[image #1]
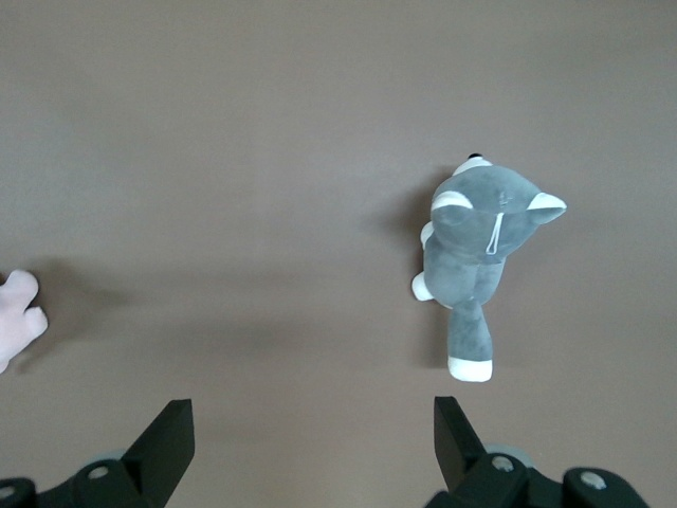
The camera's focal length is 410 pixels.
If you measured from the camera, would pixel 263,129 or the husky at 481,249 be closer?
The husky at 481,249
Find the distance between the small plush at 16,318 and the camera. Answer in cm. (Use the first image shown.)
Approximately 52.7cm
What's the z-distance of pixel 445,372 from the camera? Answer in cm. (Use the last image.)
Approximately 59.9cm
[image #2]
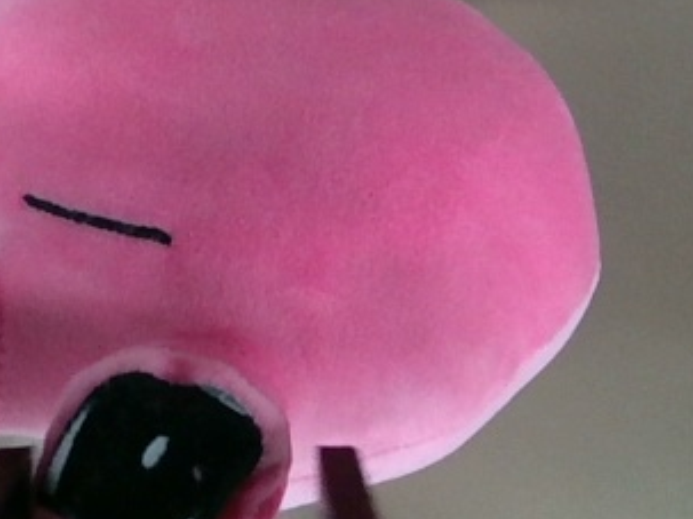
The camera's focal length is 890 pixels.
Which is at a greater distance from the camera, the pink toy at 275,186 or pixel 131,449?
The pink toy at 275,186
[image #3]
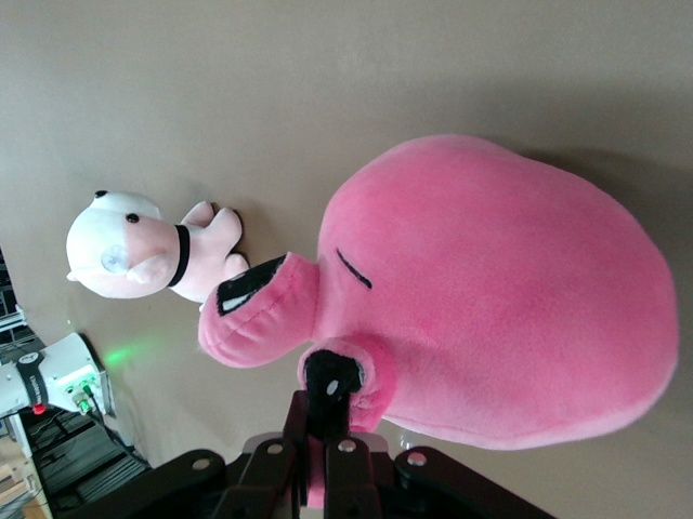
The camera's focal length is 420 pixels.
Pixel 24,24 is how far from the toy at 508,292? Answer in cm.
Approximately 97.0cm
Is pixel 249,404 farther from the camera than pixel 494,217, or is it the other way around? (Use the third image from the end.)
Pixel 249,404
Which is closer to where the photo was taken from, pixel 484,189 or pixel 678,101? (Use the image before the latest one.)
Pixel 484,189
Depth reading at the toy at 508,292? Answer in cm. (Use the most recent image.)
Approximately 18.2cm
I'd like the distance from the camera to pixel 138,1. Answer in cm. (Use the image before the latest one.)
Approximately 18.0cm
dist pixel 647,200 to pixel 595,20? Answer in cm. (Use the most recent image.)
Approximately 10.8cm
